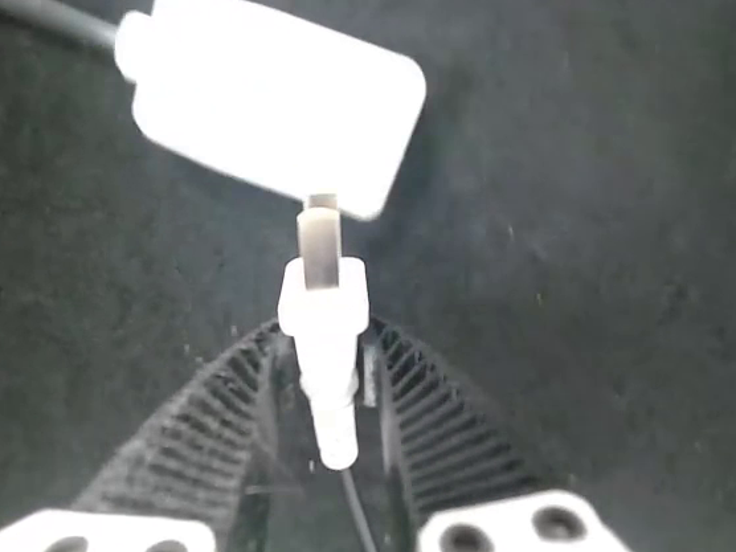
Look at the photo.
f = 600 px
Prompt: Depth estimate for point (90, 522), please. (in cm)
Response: Approximately 7.6 centimeters.

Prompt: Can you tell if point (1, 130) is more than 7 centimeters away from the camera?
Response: Yes.

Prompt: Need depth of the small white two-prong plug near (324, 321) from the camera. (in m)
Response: Approximately 0.110 meters.

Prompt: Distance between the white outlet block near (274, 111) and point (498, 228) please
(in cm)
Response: Approximately 5.5 centimeters.

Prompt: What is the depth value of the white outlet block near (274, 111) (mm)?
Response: Approximately 107 millimeters.

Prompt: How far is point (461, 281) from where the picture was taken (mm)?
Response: Approximately 134 millimeters.

